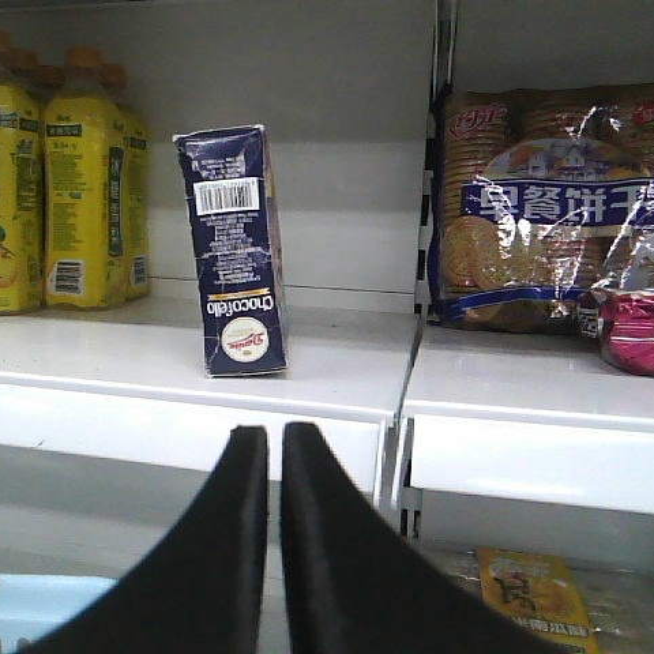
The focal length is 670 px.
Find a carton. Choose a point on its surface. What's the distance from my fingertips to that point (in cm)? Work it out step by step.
Where the fingertips would meet: at (270, 473), depth: about 12.0 cm
Carton: at (237, 245), depth: about 32.3 cm
Ahead = object depth - fingertip depth = 32.3 - 12.0 = 20.3 cm
Right of the fingertips: about -1.6 cm
Down from the fingertips: about -5.9 cm
Straight-line distance = sqrt(ahead^2 + right^2 + down^2) = sqrt(20.3^2 + (-1.6)^2 + (-5.9)^2) = 21.2 cm
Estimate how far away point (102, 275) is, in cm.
56.1
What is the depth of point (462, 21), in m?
0.562
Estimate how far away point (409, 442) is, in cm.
27.5
